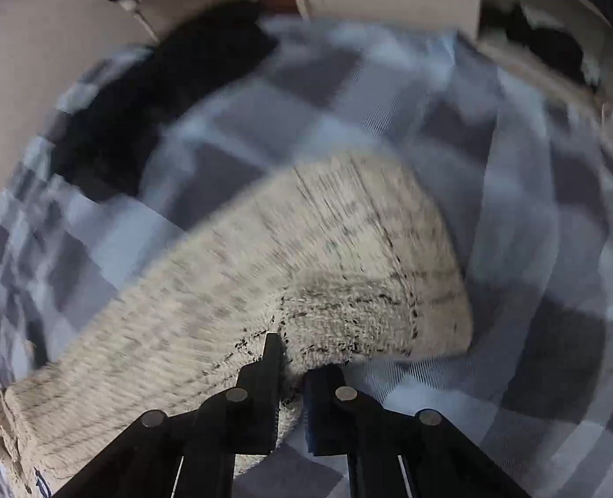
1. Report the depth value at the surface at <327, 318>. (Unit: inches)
5.1 in
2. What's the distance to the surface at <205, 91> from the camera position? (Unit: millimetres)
244 mm
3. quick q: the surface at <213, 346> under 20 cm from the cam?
yes
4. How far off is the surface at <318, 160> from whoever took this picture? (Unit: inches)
6.8 in
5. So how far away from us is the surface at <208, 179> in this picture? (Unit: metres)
0.211 m
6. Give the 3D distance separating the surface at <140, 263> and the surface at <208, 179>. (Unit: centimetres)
9.8 cm
